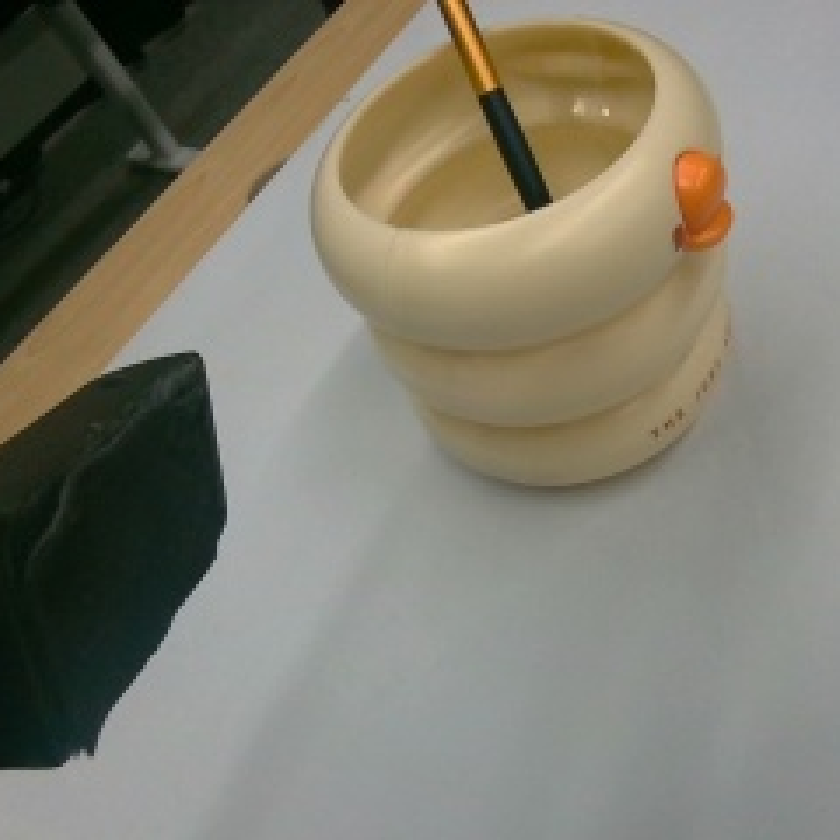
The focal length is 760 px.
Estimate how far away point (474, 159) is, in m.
0.236
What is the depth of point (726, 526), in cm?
21.4
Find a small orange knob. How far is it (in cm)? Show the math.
Pixel: (705, 229)
Edge pixels: (705, 152), (705, 246)
Span in the image = 246 − 152 = 94 px
True span ≈ 2.0 cm
Depth = focal length × true span ÷ span in the image = 760 × 2.0 ÷ 94 = 16.2 cm
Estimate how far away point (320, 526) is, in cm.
25.1
